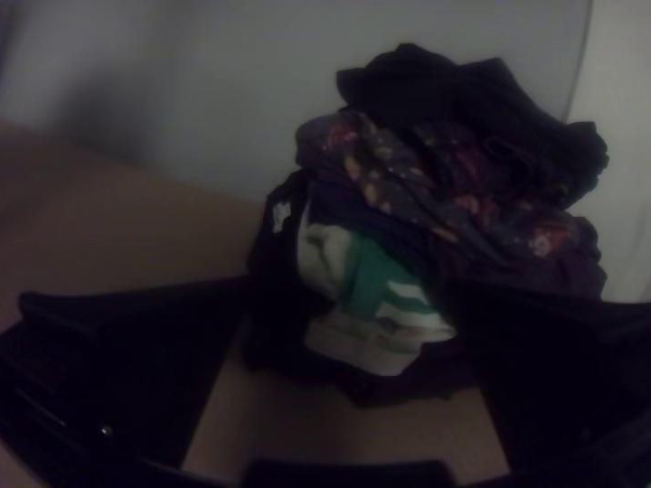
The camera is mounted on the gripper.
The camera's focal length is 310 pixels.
- farther from camera: the spot at pixel x=526, y=183 or the spot at pixel x=169, y=237?
- That's the spot at pixel x=169, y=237.
- How much distance separates the camera from the spot at pixel x=308, y=443?
- That's 198mm.
- Range to the spot at pixel x=336, y=150?
- It's 231mm away.
- Please determine whether the spot at pixel x=89, y=239 is closer to the camera than the spot at pixel x=461, y=86.
- No.
- What's the range from the camera to the spot at pixel x=509, y=222?
- Maybe 179mm.
